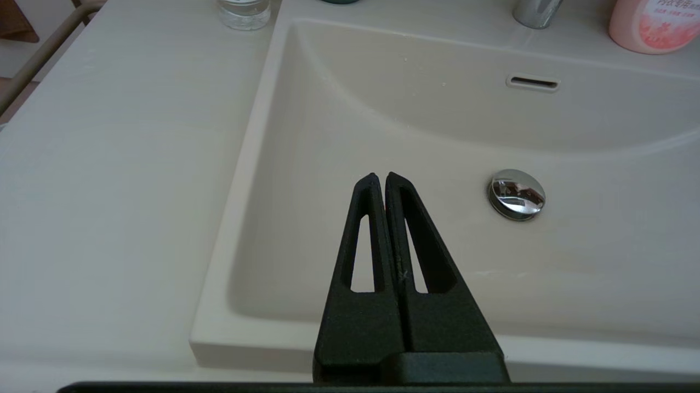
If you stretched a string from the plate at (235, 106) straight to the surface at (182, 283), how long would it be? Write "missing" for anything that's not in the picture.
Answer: missing
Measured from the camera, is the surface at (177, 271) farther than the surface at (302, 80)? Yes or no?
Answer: No.
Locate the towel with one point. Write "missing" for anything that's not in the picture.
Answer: missing
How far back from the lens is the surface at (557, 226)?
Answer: 0.428 m.
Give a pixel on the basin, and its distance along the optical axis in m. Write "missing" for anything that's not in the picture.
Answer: (383, 120), 0.469 m
